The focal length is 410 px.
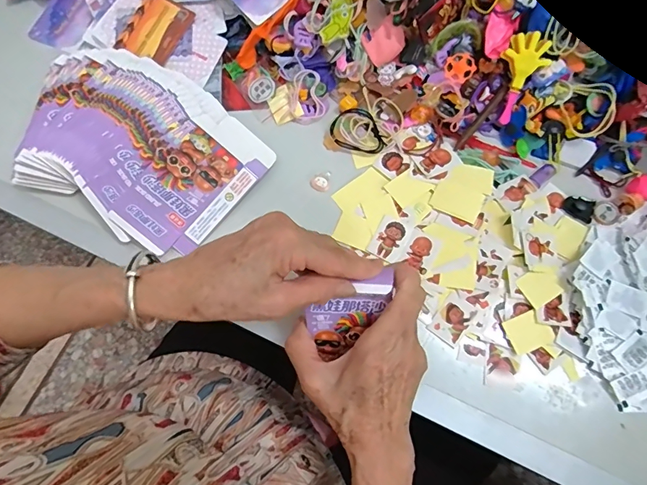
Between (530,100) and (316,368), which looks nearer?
(316,368)

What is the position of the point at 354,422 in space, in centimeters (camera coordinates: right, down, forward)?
(2.2, 12.7, 29.1)

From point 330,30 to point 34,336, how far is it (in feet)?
1.22

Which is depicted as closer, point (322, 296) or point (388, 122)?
point (322, 296)

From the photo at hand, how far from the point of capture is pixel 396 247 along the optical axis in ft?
1.27

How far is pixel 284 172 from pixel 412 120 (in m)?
0.14

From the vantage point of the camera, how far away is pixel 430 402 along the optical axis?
0.35 meters

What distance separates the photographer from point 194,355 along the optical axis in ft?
1.57

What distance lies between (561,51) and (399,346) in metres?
0.33

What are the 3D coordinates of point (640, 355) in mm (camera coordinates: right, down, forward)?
(263, 94, 343)

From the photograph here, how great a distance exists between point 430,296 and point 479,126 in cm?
18.2

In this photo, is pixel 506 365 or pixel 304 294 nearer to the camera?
pixel 304 294

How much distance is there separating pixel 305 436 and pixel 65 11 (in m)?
0.56

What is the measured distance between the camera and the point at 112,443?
0.778 ft

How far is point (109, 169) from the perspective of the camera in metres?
0.39

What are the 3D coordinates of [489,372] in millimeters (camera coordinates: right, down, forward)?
(144, 112, 358)

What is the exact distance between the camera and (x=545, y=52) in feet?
1.30

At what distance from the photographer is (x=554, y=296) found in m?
0.36

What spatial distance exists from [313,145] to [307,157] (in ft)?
0.05

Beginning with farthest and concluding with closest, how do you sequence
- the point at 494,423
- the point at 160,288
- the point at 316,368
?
1. the point at 494,423
2. the point at 316,368
3. the point at 160,288

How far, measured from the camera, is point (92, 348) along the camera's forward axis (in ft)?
3.27

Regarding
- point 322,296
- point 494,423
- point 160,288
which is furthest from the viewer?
point 494,423

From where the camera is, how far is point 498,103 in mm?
424
